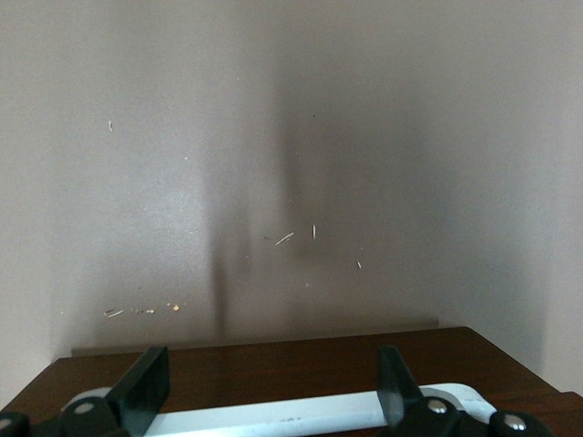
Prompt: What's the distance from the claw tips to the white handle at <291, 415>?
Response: About 3 centimeters.

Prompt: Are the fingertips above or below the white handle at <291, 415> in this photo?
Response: Above.

